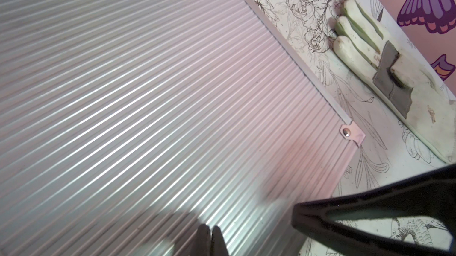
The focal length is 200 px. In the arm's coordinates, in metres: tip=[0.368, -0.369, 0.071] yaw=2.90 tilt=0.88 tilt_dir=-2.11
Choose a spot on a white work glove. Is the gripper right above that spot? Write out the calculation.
White work glove: pixel (383, 71)
Going straight down, the gripper lands at: (211, 236)
Offset right in the picture ~ 0.297 m
Offset up in the picture ~ 0.190 m
Picture right, in the arm's axes = (cos(yaw), sin(yaw)) = (cos(2.90), sin(2.90)) = (-0.971, 0.239)
Picture up, in the arm's axes = (-sin(yaw), cos(yaw)) = (-0.239, -0.971)
Move = offset right * picture right + offset up * picture up = 0.297 * (-0.971, 0.239) + 0.190 * (-0.239, -0.971) = (-0.334, -0.114) m
New position = tip + move = (0.368, -0.369) + (-0.334, -0.114) = (0.034, -0.483) m
Length of the move = sqrt((-0.334)**2 + (-0.114)**2) = 0.353 m
Lined up (within 0.02 m)? 0.353 >= 0.02, so no
